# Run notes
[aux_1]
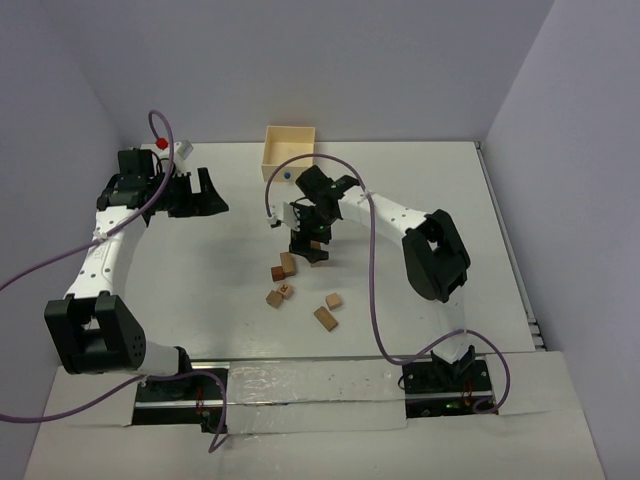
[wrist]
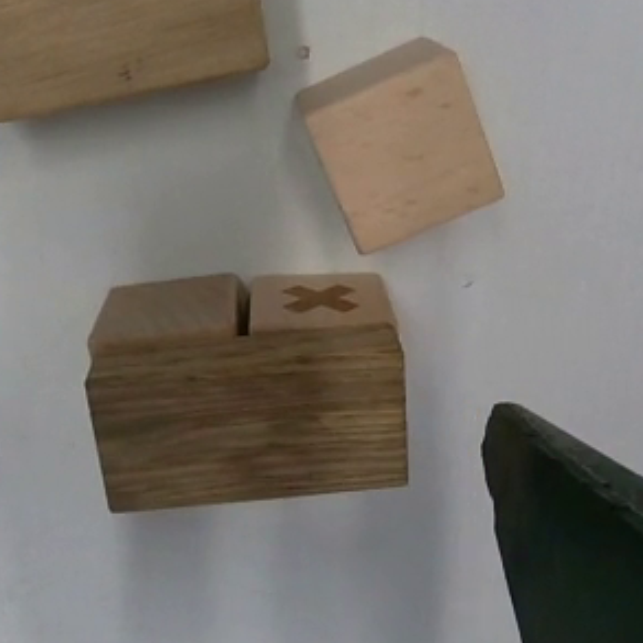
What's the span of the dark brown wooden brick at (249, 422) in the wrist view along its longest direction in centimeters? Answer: Maybe 5.9 cm.
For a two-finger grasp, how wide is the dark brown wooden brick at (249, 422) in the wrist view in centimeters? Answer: About 3.2 cm, judging by the image.
